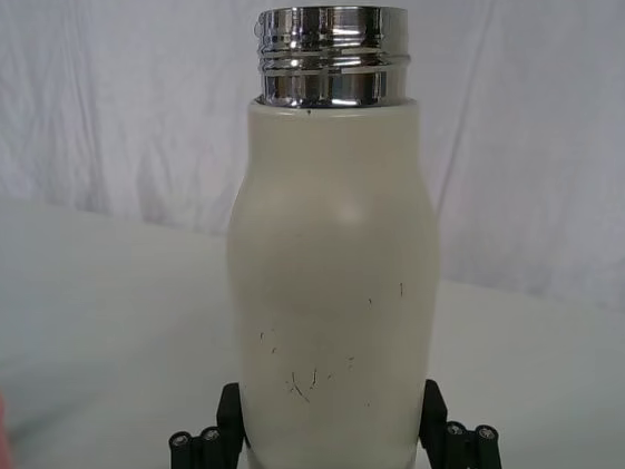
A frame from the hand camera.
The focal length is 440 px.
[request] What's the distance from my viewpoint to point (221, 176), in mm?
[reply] Close to 594 millimeters.
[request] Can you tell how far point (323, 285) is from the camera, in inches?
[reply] I'd estimate 4.5 inches.
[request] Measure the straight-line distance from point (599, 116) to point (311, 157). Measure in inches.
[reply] That's roughly 15.6 inches.
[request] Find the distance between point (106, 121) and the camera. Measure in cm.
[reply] 64.1 centimeters.
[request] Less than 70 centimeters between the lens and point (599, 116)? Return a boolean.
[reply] True
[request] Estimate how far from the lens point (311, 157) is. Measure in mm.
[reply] I'd estimate 111 millimeters.
